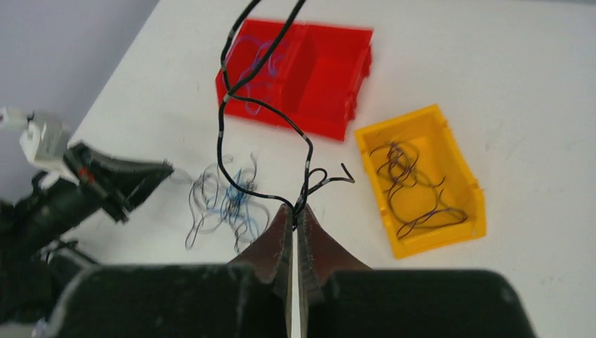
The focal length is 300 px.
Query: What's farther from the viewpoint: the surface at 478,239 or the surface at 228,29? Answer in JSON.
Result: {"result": "surface at 228,29"}
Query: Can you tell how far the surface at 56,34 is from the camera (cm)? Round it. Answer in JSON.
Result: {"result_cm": 64}
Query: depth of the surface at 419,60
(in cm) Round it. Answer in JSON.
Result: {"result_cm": 53}
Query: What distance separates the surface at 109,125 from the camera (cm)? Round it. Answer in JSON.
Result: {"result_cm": 67}
